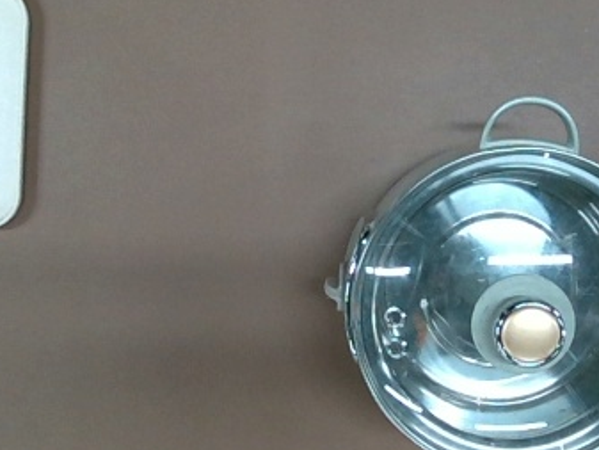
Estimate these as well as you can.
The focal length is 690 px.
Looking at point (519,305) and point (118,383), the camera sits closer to point (519,305).
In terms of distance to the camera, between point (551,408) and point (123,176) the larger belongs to point (123,176).
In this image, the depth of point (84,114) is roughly 65 centimetres.
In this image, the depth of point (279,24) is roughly 61 centimetres.
